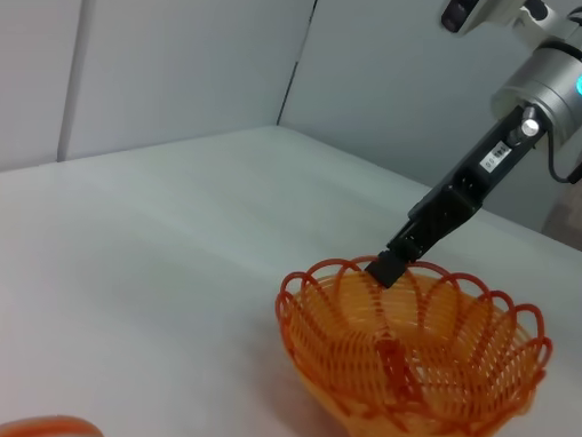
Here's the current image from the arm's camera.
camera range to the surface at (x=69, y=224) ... 48.6 centimetres
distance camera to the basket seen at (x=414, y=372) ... 40.9 centimetres
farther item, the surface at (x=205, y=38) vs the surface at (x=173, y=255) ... the surface at (x=205, y=38)
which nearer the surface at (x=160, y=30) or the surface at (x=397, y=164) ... the surface at (x=160, y=30)
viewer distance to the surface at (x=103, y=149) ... 63.1 centimetres
